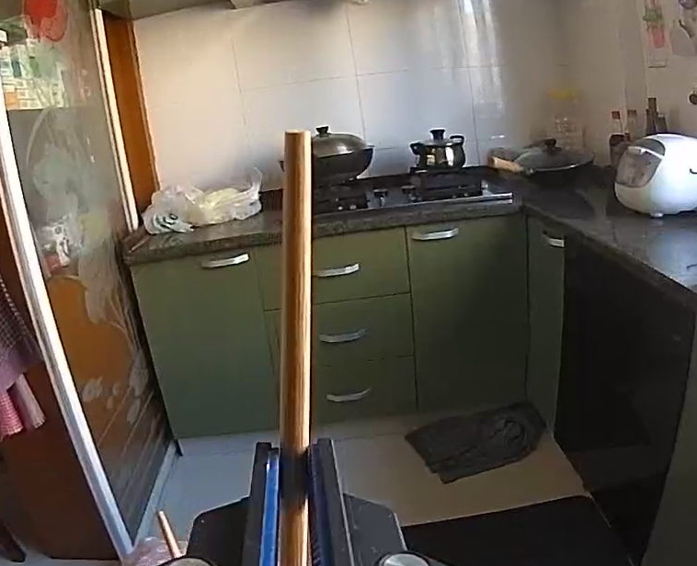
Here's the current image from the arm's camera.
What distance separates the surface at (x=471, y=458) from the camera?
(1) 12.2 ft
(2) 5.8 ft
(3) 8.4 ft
(2) 5.8 ft
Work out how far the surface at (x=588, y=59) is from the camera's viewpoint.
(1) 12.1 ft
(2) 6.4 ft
(2) 6.4 ft
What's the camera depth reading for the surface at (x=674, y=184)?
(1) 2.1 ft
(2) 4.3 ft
(2) 4.3 ft
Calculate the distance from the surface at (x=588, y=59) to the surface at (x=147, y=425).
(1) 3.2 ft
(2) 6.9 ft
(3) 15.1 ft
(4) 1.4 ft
(2) 6.9 ft
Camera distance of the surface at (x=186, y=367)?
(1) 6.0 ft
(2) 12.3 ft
(1) 6.0 ft
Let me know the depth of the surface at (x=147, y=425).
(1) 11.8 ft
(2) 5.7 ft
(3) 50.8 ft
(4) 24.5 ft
(2) 5.7 ft
